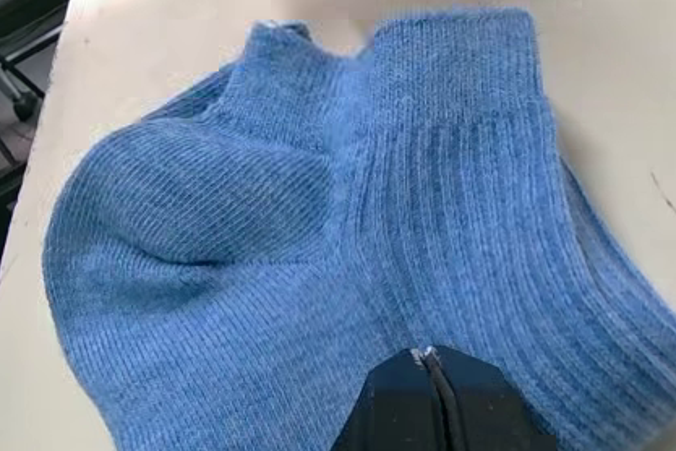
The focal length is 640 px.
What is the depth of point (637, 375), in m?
0.085
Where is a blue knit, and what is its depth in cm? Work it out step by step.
Pixel: (318, 214)
Edges: (94, 400), (578, 188)
Span in the image = √((578 − 94)² + (400 − 188)²) = 528 px
True span ≈ 9.6 cm
Distance = focal length × true span / span in the image = 640 × 9.6 / 528 = 11.6 cm
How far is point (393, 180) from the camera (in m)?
0.112
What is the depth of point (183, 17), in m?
0.258
